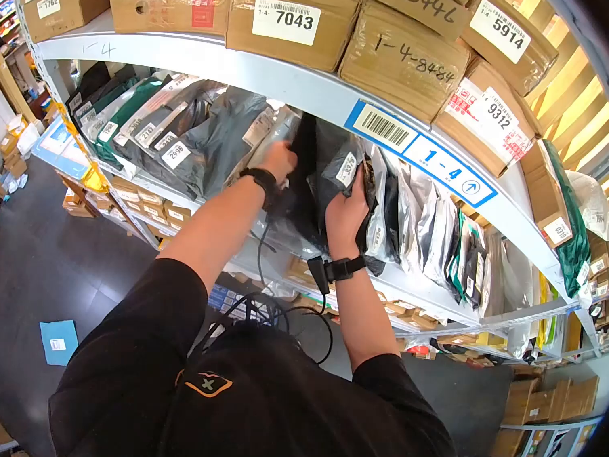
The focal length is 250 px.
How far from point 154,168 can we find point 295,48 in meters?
0.456

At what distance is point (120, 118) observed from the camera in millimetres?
479

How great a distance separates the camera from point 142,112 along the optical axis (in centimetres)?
43.5

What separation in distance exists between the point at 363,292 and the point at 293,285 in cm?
53.9

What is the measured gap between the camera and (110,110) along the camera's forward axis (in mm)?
464

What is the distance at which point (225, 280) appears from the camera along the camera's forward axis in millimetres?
1346

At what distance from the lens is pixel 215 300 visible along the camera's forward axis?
129.5 centimetres

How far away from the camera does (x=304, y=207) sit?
1.792ft

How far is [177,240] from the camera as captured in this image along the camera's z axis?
11.10 inches

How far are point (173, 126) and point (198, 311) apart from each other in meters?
0.433

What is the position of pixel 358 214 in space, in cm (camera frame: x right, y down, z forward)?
(9.4, -2.3, 42.5)

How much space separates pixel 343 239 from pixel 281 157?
7.55 inches

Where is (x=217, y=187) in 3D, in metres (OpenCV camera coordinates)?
(-0.188, -0.089, 0.510)

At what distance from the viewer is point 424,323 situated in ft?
2.894

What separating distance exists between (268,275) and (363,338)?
596mm

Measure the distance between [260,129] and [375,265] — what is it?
425 millimetres

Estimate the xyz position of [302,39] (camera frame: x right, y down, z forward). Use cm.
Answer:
(0.4, -17.0, 17.6)

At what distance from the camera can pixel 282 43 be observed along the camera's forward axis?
18.4 centimetres
